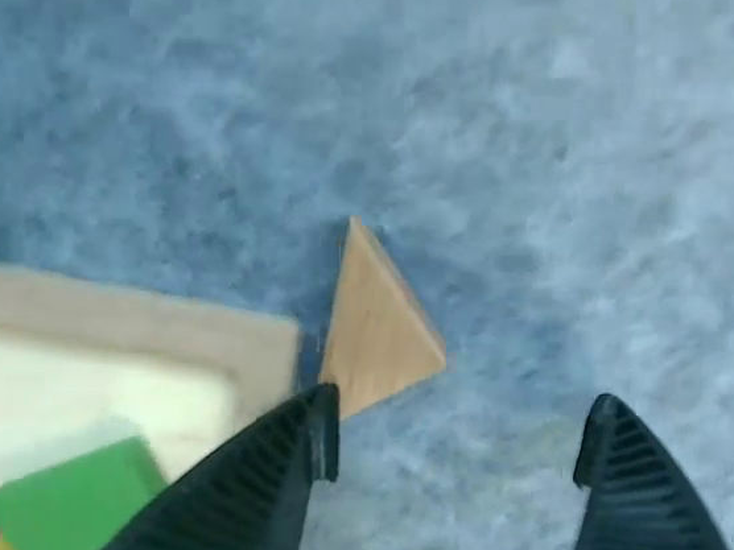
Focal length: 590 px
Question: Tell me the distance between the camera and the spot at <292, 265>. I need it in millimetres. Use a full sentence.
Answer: The z-distance from the camera to the spot at <292, 265> is 118mm.

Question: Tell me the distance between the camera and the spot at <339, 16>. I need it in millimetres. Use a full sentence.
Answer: The z-distance from the camera to the spot at <339, 16> is 105mm.

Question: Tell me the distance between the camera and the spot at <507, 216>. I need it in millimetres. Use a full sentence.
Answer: The z-distance from the camera to the spot at <507, 216> is 113mm.

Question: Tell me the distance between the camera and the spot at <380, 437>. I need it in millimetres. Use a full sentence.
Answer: The z-distance from the camera to the spot at <380, 437> is 127mm.

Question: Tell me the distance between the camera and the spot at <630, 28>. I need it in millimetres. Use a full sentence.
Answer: The z-distance from the camera to the spot at <630, 28> is 103mm.

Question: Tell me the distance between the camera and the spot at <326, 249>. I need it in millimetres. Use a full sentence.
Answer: The z-distance from the camera to the spot at <326, 249> is 117mm.

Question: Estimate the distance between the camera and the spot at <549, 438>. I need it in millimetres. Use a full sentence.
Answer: The spot at <549, 438> appears at a camera distance of 125mm.

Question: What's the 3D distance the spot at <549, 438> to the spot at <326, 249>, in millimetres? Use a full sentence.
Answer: The spot at <549, 438> and the spot at <326, 249> sit about 62mm from each other.

